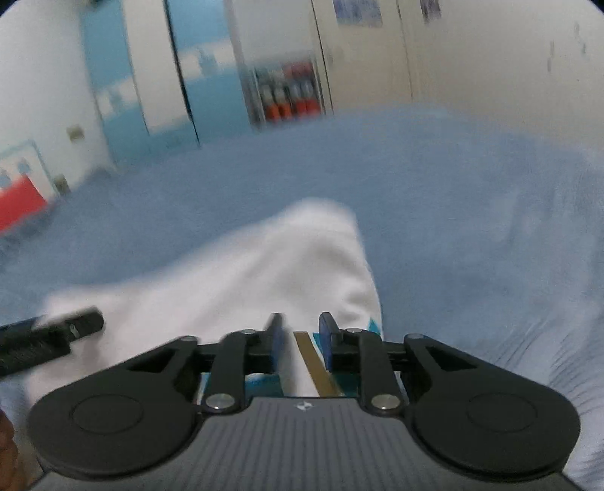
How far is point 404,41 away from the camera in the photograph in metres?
1.75

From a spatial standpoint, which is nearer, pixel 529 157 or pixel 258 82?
pixel 529 157

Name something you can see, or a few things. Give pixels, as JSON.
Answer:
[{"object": "T-shirt", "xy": [242, 272]}]

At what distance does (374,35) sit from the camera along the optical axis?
1.74 m

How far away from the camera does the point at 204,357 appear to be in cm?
8.3

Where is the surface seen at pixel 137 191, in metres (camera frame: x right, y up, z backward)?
(-0.395, 0.149, -0.575)

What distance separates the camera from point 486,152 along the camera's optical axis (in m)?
0.34

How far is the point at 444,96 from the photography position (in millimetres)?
1656

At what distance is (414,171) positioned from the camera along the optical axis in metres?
0.33

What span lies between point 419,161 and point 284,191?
193 mm

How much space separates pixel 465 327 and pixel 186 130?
1.94 metres

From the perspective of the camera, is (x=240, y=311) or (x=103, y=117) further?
(x=103, y=117)

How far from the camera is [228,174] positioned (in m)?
0.49

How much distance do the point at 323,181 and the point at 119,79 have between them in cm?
200.3

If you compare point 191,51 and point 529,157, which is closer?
point 529,157

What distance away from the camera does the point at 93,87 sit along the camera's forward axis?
1.36 metres

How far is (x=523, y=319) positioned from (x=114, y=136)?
228.0 centimetres

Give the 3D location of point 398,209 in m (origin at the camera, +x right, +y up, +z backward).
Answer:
(0.092, 0.044, -0.263)
